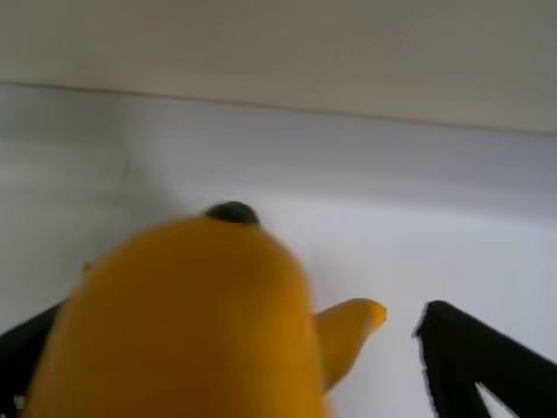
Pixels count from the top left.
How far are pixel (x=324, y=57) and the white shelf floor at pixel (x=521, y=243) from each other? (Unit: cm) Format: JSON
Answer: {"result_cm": 14.0}
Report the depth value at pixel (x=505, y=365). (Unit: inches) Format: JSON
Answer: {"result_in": 3.0}
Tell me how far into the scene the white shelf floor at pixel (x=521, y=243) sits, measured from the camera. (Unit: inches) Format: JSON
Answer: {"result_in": 8.2}
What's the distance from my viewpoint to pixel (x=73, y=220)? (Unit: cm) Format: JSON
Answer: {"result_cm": 18.9}
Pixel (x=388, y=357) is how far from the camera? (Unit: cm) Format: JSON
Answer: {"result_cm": 17.5}
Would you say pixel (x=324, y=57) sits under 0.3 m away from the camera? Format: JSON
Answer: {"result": true}
